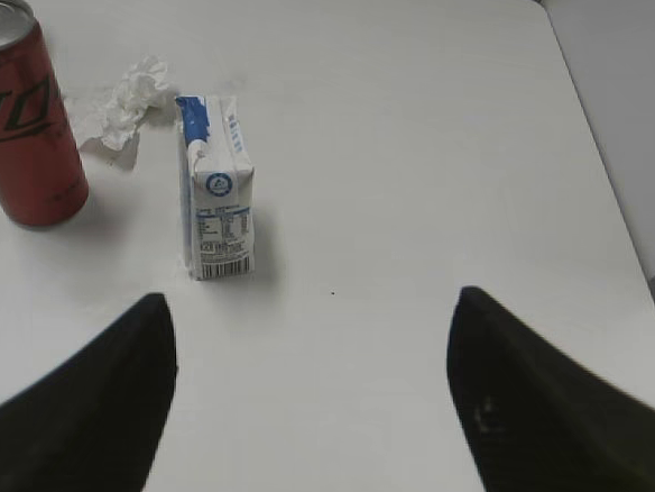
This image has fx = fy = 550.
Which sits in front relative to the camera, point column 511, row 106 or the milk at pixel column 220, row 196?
milk at pixel column 220, row 196

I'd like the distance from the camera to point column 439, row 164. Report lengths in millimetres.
456

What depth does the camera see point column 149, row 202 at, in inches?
15.5

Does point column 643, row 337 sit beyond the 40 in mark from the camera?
no

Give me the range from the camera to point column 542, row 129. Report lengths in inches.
19.6

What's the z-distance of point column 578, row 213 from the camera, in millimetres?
443

